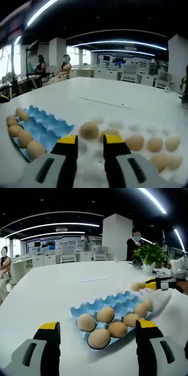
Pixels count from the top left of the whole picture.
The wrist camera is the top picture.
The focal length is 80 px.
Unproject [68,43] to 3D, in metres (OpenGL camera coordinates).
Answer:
(-1.691, 3.457, -4.614)

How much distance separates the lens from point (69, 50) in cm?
499.1

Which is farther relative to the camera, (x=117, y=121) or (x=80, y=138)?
(x=117, y=121)

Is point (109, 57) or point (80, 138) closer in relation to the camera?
point (80, 138)

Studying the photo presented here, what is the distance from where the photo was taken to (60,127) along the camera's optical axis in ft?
0.629

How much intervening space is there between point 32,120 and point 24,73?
4495 millimetres

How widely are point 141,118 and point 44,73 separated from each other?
269.1cm

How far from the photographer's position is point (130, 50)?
510.9 centimetres

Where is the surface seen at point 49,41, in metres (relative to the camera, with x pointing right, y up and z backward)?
(-2.340, 2.896, -3.315)

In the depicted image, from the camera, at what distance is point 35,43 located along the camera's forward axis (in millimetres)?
1124

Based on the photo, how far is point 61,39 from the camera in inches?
133.82

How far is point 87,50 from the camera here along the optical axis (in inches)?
238.30

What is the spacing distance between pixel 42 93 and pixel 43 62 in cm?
231.5

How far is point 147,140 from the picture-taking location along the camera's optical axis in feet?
0.419

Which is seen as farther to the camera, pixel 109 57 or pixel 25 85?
pixel 109 57

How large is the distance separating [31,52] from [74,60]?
4.585 metres

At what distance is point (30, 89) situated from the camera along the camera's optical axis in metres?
1.676
